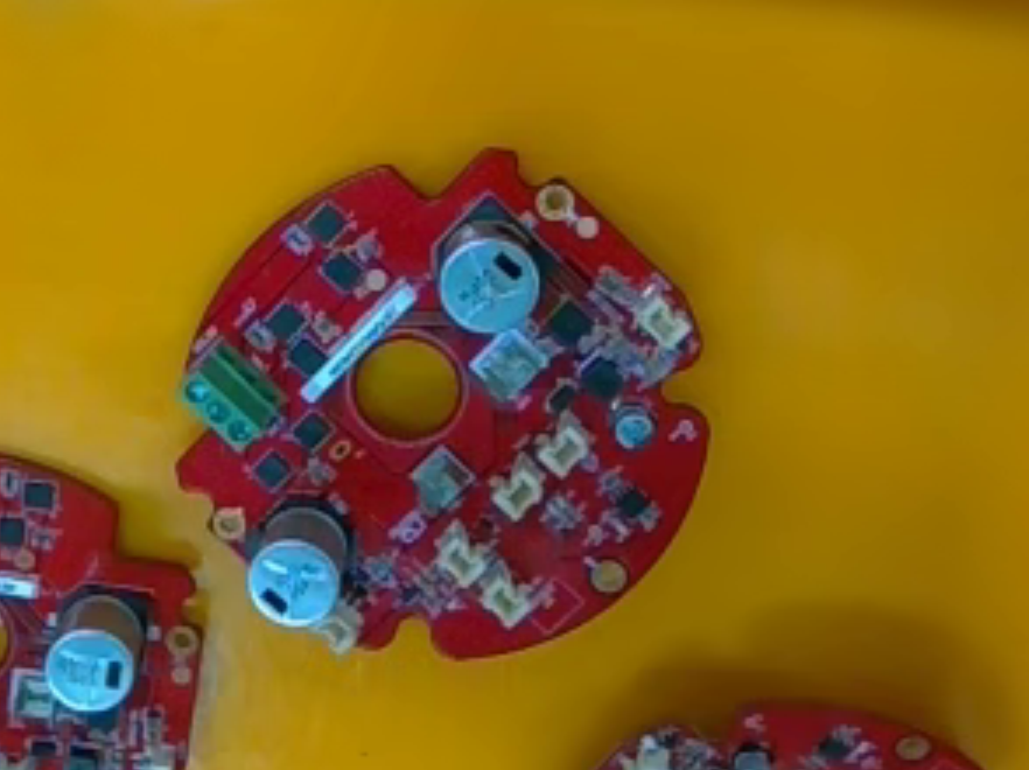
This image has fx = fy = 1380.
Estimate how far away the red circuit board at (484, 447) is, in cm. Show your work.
Physical span ≈ 9.1 cm
Endpoints: (268, 231), (625, 588)
Span in the image = √((625 - 268)² + (588 - 231)²) = 505 px
Depth = focal length × physical span / span in the image = 1380 × 9.1 / 505 = 24.9 cm
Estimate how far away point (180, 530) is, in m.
0.262
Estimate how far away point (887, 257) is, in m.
0.244
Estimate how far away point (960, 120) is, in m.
0.236
